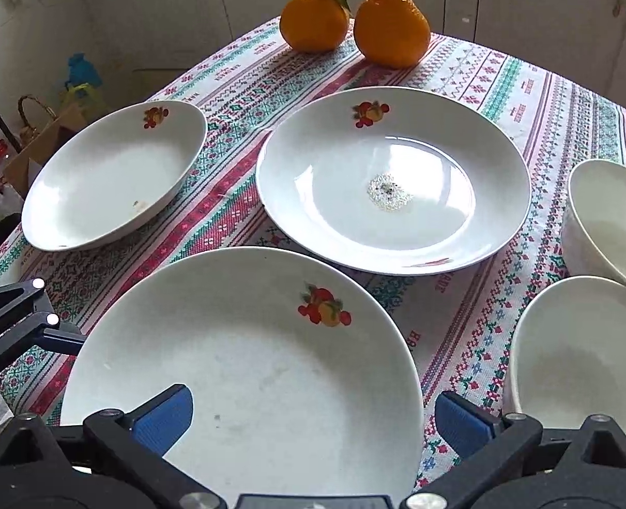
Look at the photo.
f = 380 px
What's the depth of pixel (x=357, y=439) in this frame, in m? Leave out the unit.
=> 0.167
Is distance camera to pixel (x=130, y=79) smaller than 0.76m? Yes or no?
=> no
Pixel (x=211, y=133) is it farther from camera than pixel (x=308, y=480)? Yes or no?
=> yes
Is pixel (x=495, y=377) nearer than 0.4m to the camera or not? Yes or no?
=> yes
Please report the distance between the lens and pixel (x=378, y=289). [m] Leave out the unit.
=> 0.223
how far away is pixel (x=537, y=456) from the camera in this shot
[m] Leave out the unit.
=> 0.071
